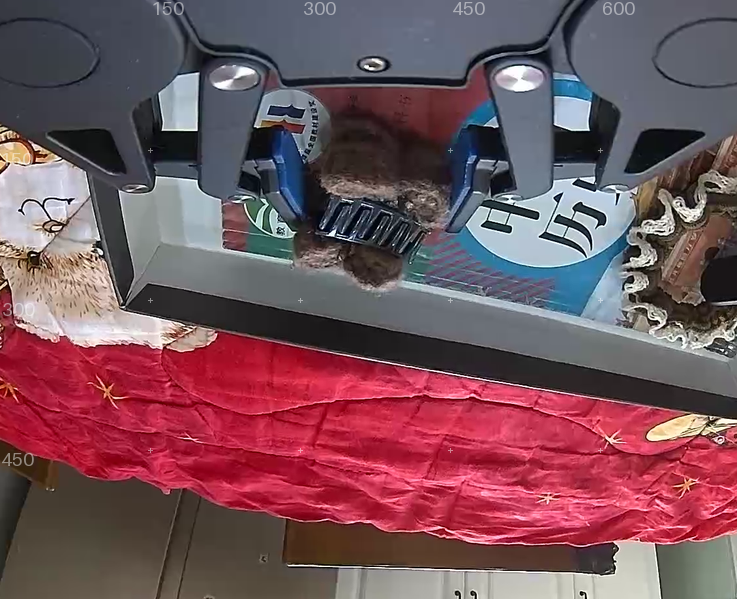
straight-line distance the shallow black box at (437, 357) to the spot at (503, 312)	36 mm
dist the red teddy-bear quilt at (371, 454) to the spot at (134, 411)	170 mm
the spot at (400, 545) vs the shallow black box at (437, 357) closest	The shallow black box at (437, 357)
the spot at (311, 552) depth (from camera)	520 mm
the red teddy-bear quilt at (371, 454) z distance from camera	317 mm
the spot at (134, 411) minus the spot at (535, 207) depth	136 mm
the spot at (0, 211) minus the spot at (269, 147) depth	97 mm
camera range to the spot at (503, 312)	203 mm
